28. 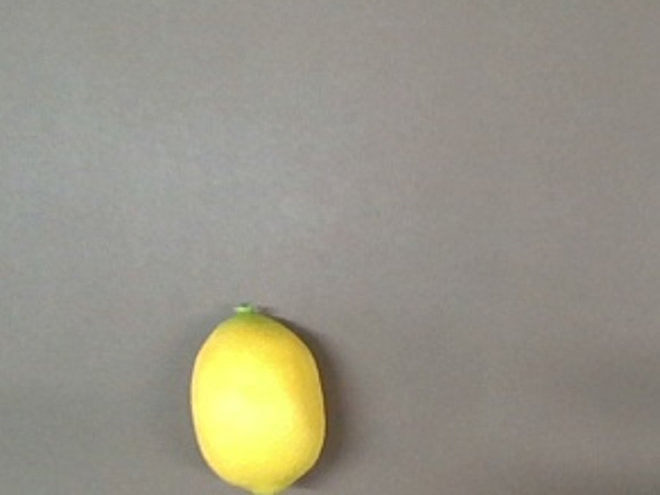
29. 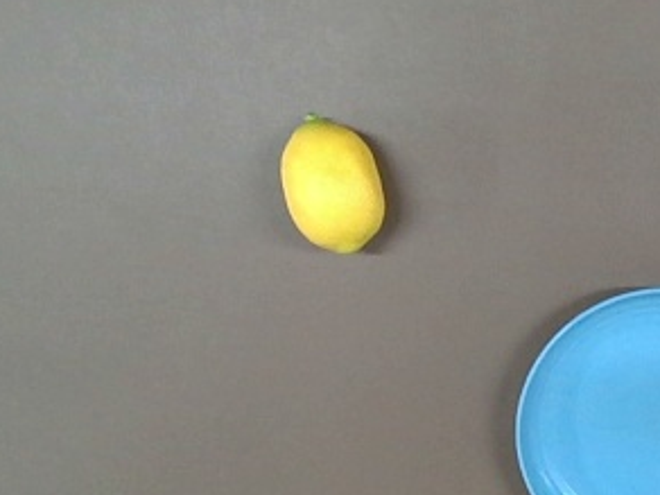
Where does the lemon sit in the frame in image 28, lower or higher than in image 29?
lower
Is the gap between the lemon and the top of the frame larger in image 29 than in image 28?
no
